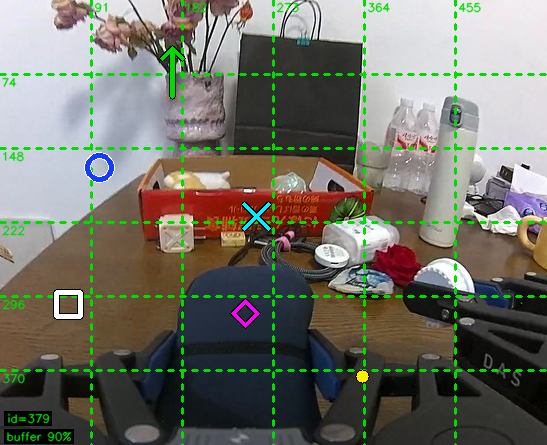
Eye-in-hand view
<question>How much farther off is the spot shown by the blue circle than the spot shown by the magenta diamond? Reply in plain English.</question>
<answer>Roughly 26 in farther from the camera.</answer>
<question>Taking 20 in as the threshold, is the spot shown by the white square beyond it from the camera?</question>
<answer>No.</answer>
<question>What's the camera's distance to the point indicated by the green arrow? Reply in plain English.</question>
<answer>About 23 in.</answer>
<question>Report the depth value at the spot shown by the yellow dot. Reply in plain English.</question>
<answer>It's 3 in away.</answer>
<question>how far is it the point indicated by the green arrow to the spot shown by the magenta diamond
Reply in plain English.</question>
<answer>About 25 in, straight-line.</answer>
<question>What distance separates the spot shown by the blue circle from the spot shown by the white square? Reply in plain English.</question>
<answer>The distance is about 24 in.</answer>
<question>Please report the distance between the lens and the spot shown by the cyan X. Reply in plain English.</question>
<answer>The camera is 17 in from the spot shown by the cyan X.</answer>
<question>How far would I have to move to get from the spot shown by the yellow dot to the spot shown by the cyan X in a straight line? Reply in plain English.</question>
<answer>roughly 14 in</answer>
